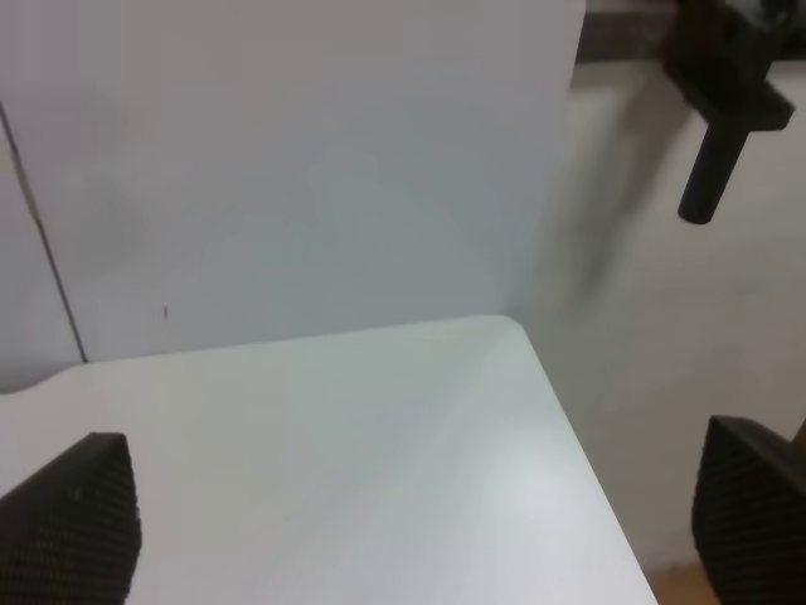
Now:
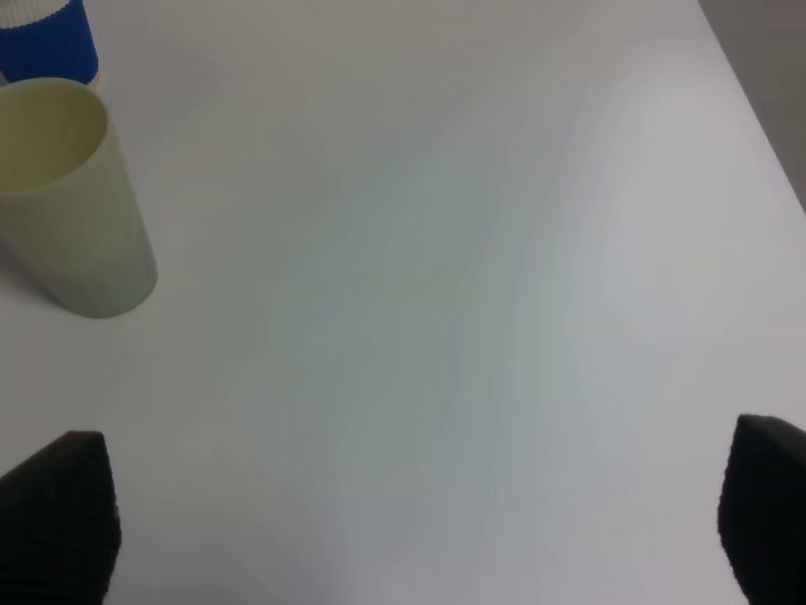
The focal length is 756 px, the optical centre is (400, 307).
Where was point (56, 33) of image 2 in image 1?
out of view
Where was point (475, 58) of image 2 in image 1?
[344, 449]
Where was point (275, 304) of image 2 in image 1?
out of view
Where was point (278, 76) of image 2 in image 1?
[151, 489]
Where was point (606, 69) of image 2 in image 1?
[464, 454]
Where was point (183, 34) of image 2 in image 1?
[55, 445]
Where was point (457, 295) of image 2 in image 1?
out of view
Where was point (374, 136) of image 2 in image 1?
[247, 557]
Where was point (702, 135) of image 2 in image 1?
[554, 528]
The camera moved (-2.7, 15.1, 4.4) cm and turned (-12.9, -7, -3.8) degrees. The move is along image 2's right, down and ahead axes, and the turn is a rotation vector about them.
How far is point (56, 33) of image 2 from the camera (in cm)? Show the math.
Same point in image 1: out of view, so can't triangulate
Depth ≈ 43.8 cm
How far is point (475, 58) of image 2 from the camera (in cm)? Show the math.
Same point in image 1: (344, 449)
Lens distortion: small
Corrected for the turn = (344, 449) rotated by (12.9, 7, 3.8) degrees = (433, 276)
Disparity in y = 276 - 58 = 218 px
Pixels from centre = 276 - 307 = -31 px
Depth = (focal length · move down - pixels from centre · move ahead) / disparity = (756 · 15.1 - (-31) · 4.4) / 218 = (11415.6 - (-136.4)) / 218 = 11552 / 218 = 53.0 cm
